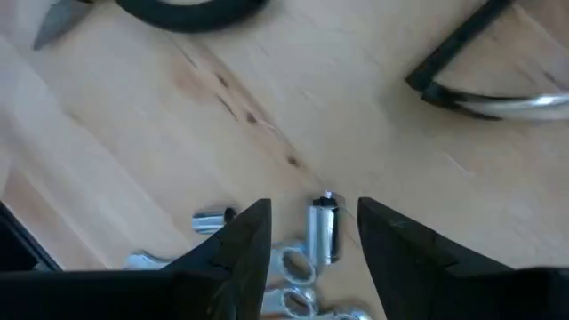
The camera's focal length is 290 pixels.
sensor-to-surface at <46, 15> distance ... 15.8 cm
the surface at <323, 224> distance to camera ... 12.7 cm
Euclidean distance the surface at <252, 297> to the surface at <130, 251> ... 15.7 cm
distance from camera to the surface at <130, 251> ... 19.3 cm
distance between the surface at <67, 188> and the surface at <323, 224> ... 18.6 cm
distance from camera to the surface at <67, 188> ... 19.9 cm
